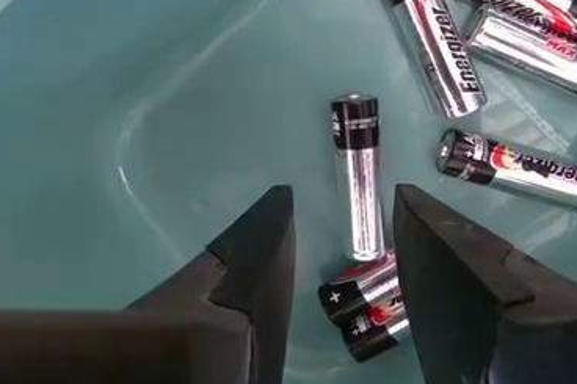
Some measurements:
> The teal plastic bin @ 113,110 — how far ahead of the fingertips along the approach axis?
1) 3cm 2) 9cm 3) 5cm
3)
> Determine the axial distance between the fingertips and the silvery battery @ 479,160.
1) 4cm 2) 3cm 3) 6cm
1)
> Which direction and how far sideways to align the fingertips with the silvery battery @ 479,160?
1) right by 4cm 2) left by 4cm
1)
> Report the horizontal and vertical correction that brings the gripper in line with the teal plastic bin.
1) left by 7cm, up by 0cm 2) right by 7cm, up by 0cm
1)
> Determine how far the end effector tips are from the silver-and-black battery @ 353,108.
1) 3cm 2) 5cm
2)
